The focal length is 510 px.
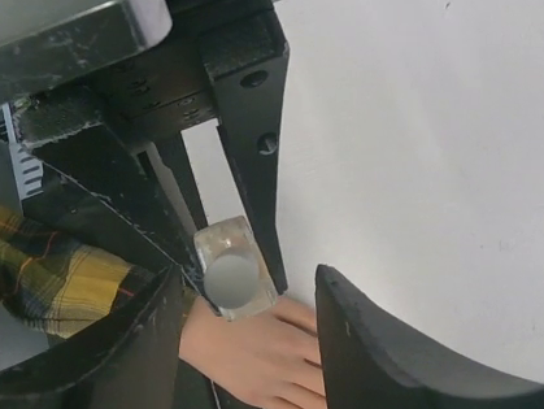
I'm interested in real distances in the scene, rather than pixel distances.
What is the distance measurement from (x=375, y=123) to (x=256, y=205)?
300 mm

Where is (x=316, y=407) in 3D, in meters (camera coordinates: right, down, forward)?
(0.034, 0.157, 0.388)

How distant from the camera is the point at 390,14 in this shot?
481 millimetres

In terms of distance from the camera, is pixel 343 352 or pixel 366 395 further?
pixel 343 352

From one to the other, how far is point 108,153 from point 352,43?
0.383 metres

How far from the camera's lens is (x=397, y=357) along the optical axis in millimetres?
83

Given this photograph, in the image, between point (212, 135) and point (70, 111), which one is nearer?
point (70, 111)

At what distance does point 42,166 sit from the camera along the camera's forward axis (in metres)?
0.477

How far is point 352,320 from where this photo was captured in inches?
4.02

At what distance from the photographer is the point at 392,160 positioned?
1.466ft

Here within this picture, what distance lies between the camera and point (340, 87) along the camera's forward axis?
1.536ft

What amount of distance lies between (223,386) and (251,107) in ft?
0.973

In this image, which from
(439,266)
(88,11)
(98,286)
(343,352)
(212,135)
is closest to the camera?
(88,11)

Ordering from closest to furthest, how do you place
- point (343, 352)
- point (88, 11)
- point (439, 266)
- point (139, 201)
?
point (88, 11), point (343, 352), point (139, 201), point (439, 266)

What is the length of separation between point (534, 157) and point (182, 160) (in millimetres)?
307

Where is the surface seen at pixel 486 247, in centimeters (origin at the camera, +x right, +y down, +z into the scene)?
(17.6, 3.6, 42.2)

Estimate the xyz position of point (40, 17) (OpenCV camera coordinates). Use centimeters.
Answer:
(-3.4, -2.7, 7.3)

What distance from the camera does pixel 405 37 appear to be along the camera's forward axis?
474 mm

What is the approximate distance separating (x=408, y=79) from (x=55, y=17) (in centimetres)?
42.7

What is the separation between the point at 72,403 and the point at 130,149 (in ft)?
0.327

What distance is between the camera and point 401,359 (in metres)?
0.082

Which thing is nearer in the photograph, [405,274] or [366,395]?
[366,395]

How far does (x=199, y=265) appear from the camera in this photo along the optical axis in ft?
0.627
